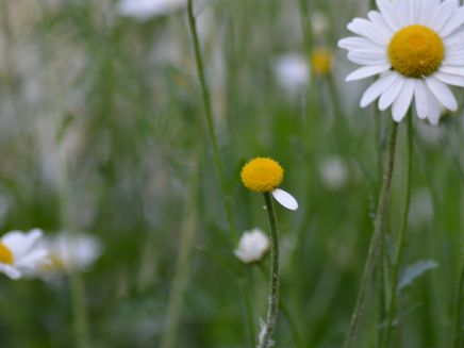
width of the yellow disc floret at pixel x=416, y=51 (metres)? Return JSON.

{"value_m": 0.015}

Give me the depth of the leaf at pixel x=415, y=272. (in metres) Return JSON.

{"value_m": 0.359}

